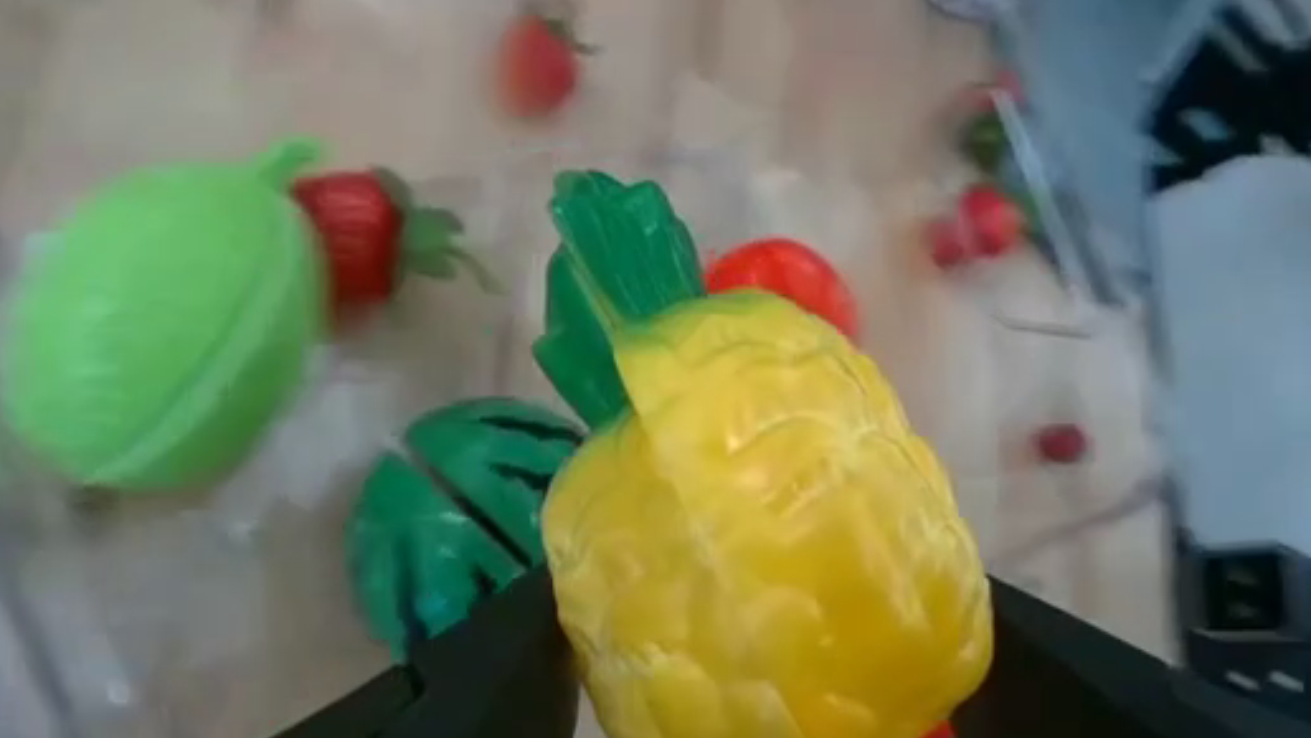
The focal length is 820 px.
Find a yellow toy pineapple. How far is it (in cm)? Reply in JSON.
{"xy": [772, 589], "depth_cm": 7.2}
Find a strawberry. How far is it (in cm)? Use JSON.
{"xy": [389, 234], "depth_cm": 19.3}
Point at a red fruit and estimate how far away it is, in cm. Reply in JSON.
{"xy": [772, 265], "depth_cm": 24.7}
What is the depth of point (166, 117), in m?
0.199
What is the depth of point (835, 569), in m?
0.072
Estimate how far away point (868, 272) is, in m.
0.338
